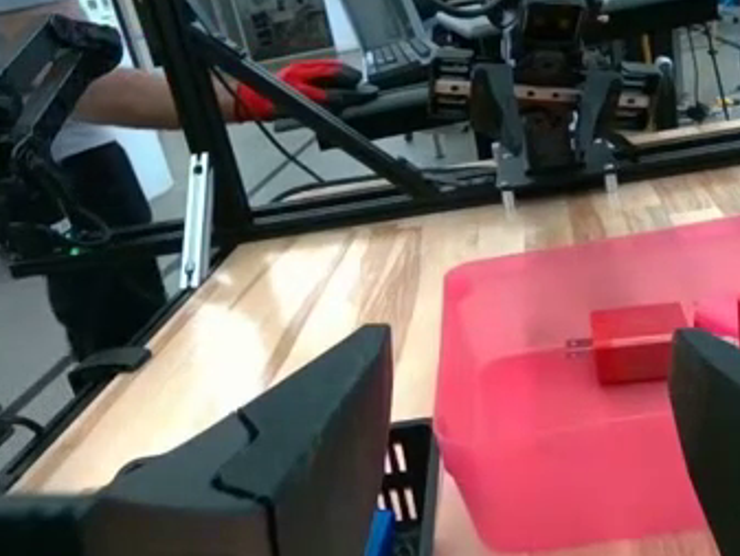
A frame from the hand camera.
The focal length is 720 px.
Query: How far should the end effector advance along its axis to be level with the black basket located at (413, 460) (centimetres)? Round it. Answer in a sentence.
Result: It's 18 cm.
Query: Checking alignment with the black basket: does the arm go left or right? Tell me briefly.
Result: Looks like left.
Query: How far is the small red block located at (633, 330) beyond where the jaws currently end, along the gripper axis (centimetres)? Round it. Tell me briefly.
Result: 29 cm more.
Query: how much do we shift the wrist sideways to center the fingers on the small red block located at (633, 330)
Answer in centimetres. Round it. Tell me briefly.
Result: About 9 cm to the right, I think.
